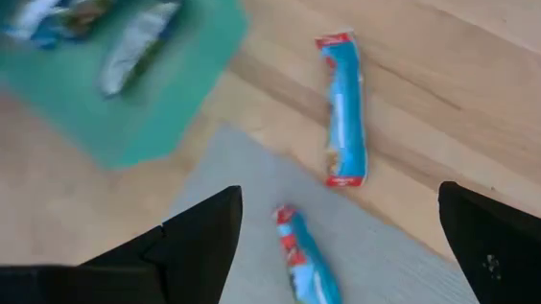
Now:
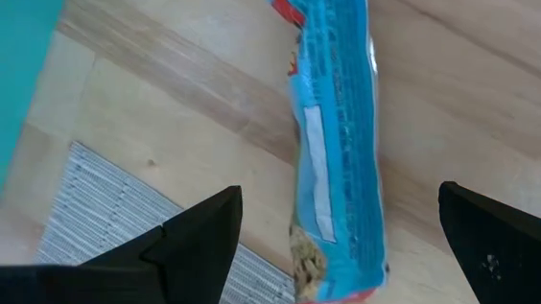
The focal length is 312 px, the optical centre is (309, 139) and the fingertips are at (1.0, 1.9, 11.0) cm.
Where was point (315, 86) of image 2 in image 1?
[340, 87]
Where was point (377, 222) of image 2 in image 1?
[363, 146]
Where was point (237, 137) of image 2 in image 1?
[301, 116]
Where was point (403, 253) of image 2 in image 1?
[376, 171]
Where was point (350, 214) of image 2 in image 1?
[352, 139]
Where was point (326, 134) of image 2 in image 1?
[344, 104]
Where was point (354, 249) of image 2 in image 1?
[353, 154]
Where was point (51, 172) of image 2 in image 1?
[206, 134]
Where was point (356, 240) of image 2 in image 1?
[354, 151]
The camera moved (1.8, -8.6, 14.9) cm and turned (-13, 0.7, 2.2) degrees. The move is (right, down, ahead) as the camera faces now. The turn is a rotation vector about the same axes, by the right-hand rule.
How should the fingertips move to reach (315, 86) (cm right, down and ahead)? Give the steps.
Same point in image 1: (340, 87)
Lens distortion: small
Without the rotation = (340, 87) rotated by (13, -0.7, -2.2) degrees = (335, 9)
Shift in y = 9 - 86 = -77 px
Pixels from centre = 9 - 139 = -130 px
Depth = (focal length × move down - pixels from centre × move ahead) / shift = (312 × (-8.6) - (-130) × 14.9) / (-77) = (-2683.2 - (-1937)) / (-77) = -746.2 / (-77) = 9.7 cm
Right of the camera = (x - centre x) × depth / focal length = (315 - 309) × 9.7 / 312 = 0.2 cm
Down from the camera = (y - centre y) × depth / focal length = (86 - 139) × 9.7 / 312 = -1.6 cm
Offset = (right, down, depth) - fingertips = (0.2, -1.6, 9.7) - (1.0, 1.9, 11.0) = (-0.8, -3.5, -1.3) cm
If I closed now, would that point be between the fingertips? no
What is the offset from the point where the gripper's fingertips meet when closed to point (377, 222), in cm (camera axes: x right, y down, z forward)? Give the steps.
Same point in image 1: (363, 146)
Lens distortion: small
Without the rotation = (363, 146) rotated by (13, -0.7, -2.2) degrees = (359, 72)
Shift in y = 72 - 222 = -150 px
Pixels from centre = 72 - 139 = -67 px
Depth = (focal length × move down - pixels from centre × move ahead) / shift = (312 × (-8.6) - (-67) × 14.9) / (-150) = (-2683.2 - (-998.3)) / (-150) = -1684.9 / (-150) = 11.2 cm
Right of the camera = (x - centre x) × depth / focal length = (377 - 309) × 11.2 / 312 = 2.4 cm
Down from the camera = (y - centre y) × depth / focal length = (222 - 139) × 11.2 / 312 = 3.0 cm
Offset = (right, down, depth) - fingertips = (2.4, 3.0, 11.2) - (1.0, 1.9, 11.0) = (1.4, 1.1, 0.2) cm
If I closed now, would that point be between the fingertips? maybe
